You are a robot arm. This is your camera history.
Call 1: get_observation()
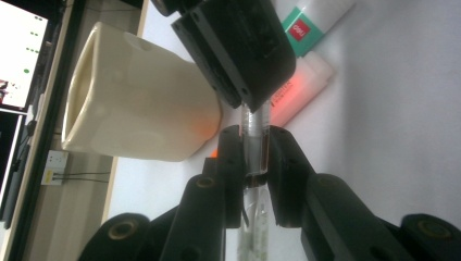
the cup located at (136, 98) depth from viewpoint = 15.7 cm.
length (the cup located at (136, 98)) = 13.7 cm.
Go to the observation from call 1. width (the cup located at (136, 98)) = 9.5 cm.
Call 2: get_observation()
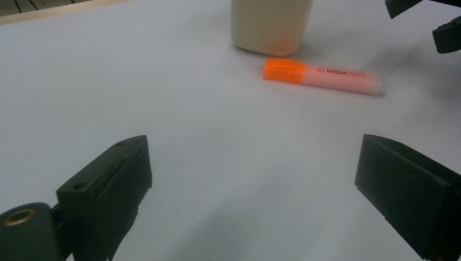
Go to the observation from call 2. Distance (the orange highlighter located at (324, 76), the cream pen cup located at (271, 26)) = 7.5 cm.
